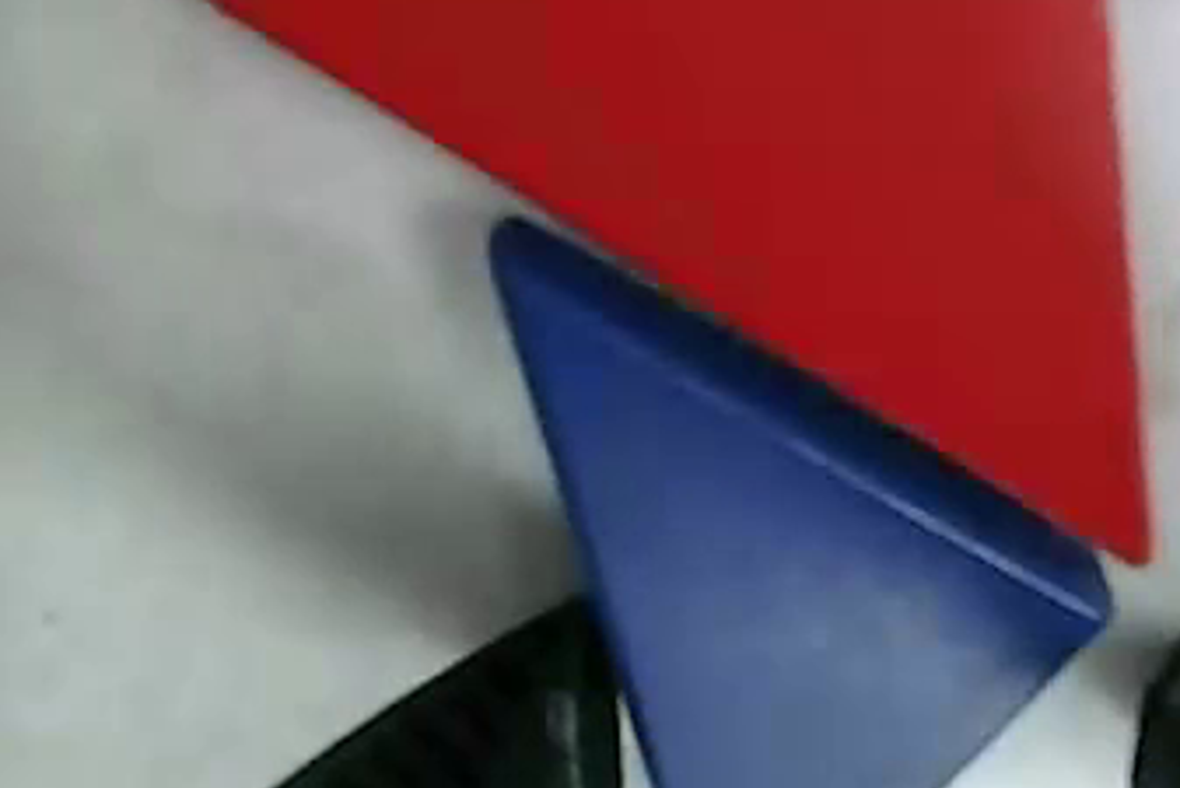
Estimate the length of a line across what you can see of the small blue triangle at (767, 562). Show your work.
Actual span ≈ 3.2 cm
Endpoints: (599, 615), (993, 492)
Apparent span = √((993 - 599)² + (615 - 492)²) = 413 px
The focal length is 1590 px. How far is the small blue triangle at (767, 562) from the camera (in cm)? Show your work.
Depth = focal length · actual span / apparent span = 1590 · 3.2 / 413 = 12.3 cm
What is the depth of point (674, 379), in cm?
11.5
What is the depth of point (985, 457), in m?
0.12
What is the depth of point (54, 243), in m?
0.11
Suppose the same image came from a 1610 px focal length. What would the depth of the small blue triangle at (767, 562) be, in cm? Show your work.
Depth = focal length · actual span / apparent span = 1610 · 3.2 / 413 = 12.5 cm
